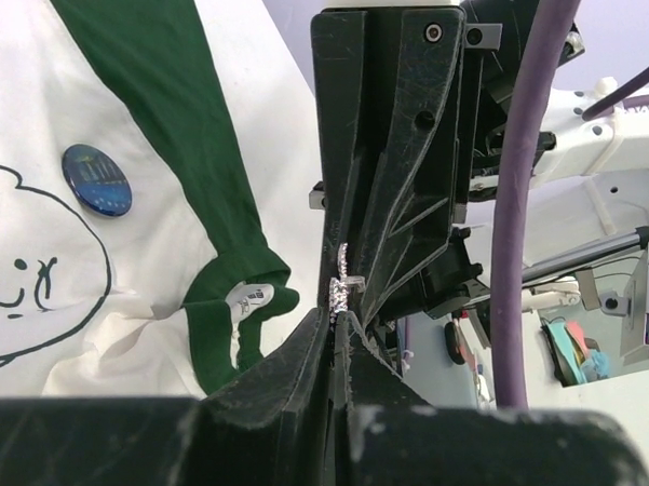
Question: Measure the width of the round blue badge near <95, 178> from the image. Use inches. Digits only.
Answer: 1.7

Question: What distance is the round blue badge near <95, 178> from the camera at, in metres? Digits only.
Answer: 0.256

